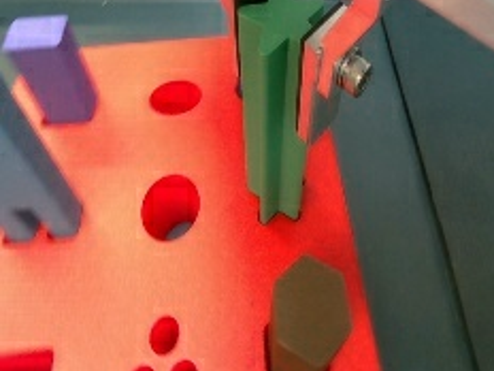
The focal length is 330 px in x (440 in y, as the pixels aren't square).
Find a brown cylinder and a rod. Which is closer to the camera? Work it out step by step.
Brown cylinder: pixel (303, 327), depth: about 12.6 cm
Rod: pixel (273, 118), depth: about 15.1 cm
Compare the depths: 12.6 < 15.1
Closer to the camera: brown cylinder
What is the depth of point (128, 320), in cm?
17.3
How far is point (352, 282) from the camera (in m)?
0.187
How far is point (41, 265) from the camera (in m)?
0.185
